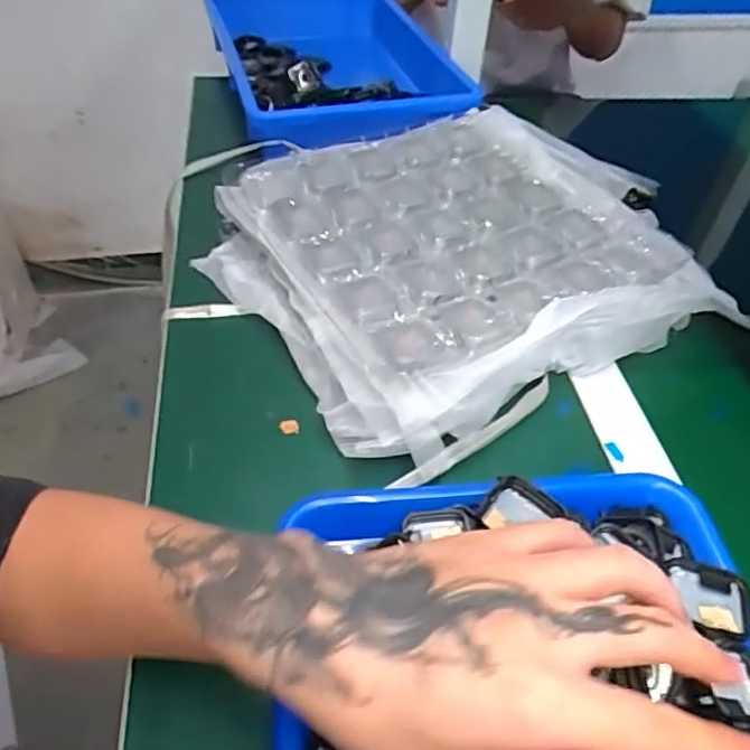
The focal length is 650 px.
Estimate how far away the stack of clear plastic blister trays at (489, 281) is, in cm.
54.6
